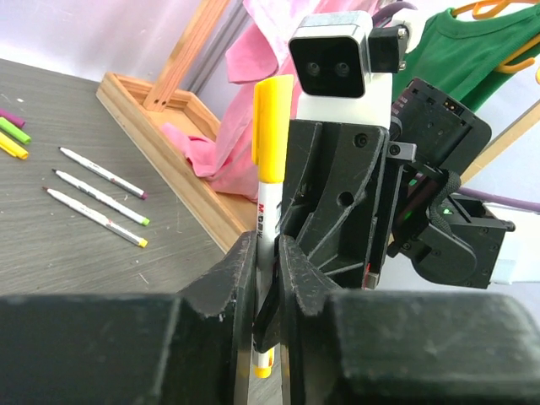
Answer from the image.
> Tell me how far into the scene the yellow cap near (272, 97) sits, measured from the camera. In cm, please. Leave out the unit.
12.0
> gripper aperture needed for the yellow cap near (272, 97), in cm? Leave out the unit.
1.3
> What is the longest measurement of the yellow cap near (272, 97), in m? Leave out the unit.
0.039
